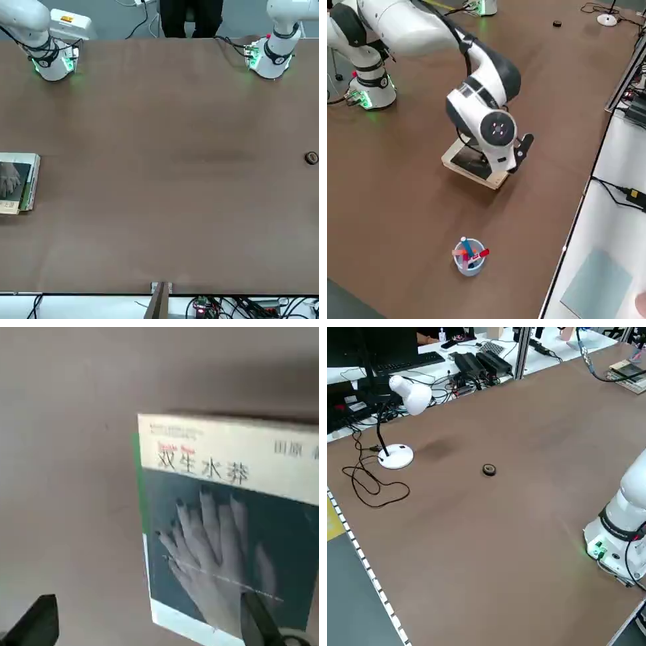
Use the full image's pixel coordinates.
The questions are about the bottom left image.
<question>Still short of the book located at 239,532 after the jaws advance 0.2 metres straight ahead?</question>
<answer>No</answer>
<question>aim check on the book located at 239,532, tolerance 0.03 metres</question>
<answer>No</answer>
